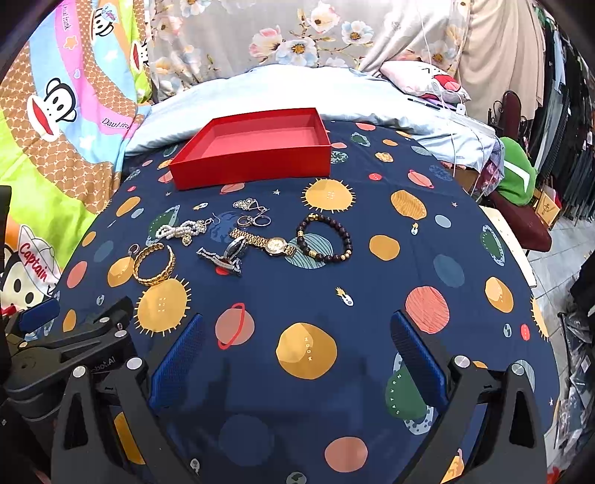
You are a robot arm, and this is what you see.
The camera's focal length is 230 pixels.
1. Tell me how far into the scene pixel column 398, row 135 sits, measured from the camera.
46.2 centimetres.
2. the depth at the green planet at column 405, row 395?
13.6 centimetres.
3. So how far away from us is pixel column 304, row 169 in this picture?
31.1 centimetres.
4. What is the distance between the camera and pixel column 151, row 206?
30.5 centimetres.
